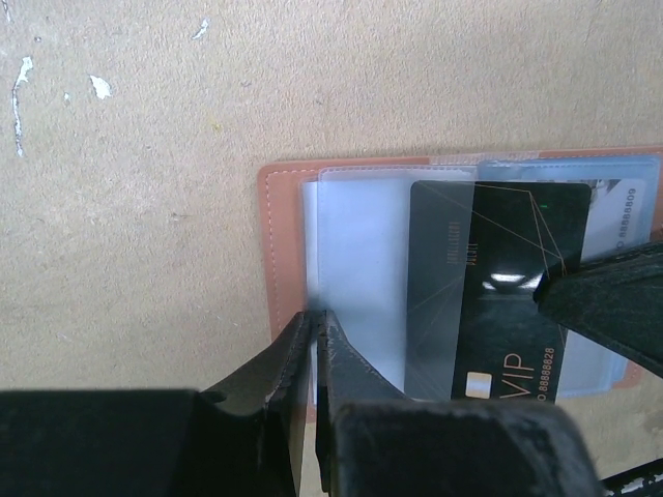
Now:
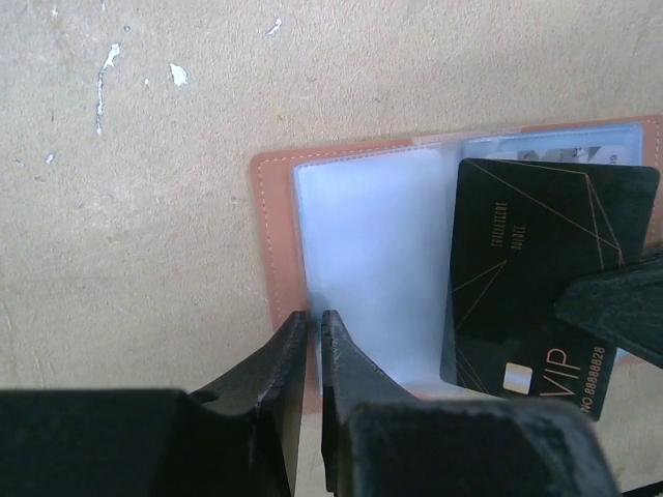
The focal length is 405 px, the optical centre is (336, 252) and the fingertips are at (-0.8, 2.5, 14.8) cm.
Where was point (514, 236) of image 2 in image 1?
[468, 253]
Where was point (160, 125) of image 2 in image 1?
[86, 143]
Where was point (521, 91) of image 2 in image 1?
[471, 84]
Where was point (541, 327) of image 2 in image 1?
[497, 335]
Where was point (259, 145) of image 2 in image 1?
[196, 157]
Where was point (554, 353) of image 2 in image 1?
[510, 358]
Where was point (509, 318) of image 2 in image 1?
[469, 326]
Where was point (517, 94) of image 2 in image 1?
[467, 87]
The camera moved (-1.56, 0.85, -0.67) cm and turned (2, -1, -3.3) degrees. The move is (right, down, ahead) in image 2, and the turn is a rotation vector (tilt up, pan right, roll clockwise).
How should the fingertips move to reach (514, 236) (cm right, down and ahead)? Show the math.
In image 1: (468, 253)
Lens distortion: small
With the camera's turn undone = (468, 253) rotated by (-2, 1, 3.3) degrees = (475, 275)
Parallax in x = 475 - 514 = -39 px
Pixels from centre = 475 - 336 = 139 px
Depth = (focal length × move right - pixels from centre × move ahead) / parallax = (405 × (-1.56) - 139 × (-0.67)) / (-39) = (-631.8 - (-93.13)) / (-39) = -538.67 / (-39) = 13.8 cm
Right of the camera = (x - centre x) × depth / focal length = (514 - 336) × 13.8 / 405 = 6.1 cm
Down from the camera = (y - centre y) × depth / focal length = (236 - 252) × 13.8 / 405 = -0.5 cm
Offset = (right, down, depth) - fingertips = (6.1, -0.5, 13.8) - (-0.8, 2.5, 14.8) = (6.9, -3.0, -1.0) cm
Would closing now pinch that exact spot? no
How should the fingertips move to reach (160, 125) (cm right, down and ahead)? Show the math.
In image 1: (86, 143)
Lens distortion: small
With the camera's turn undone = (86, 143) rotated by (-2, 1, 3.3) degrees = (104, 145)
Parallax in x = 104 - 160 = -56 px
Pixels from centre = 104 - 336 = -232 px
Depth = (focal length × move right - pixels from centre × move ahead) / parallax = (405 × (-1.56) - (-232) × (-0.67)) / (-56) = (-631.8 - 155.44) / (-56) = -787.24 / (-56) = 14.1 cm
Right of the camera = (x - centre x) × depth / focal length = (160 - 336) × 14.1 / 405 = -6.1 cm
Down from the camera = (y - centre y) × depth / focal length = (125 - 252) × 14.1 / 405 = -4.4 cm
Offset = (right, down, depth) - fingertips = (-6.1, -4.4, 14.1) - (-0.8, 2.5, 14.8) = (-5.3, -6.9, -0.7) cm
Would closing now pinch that exact spot? no
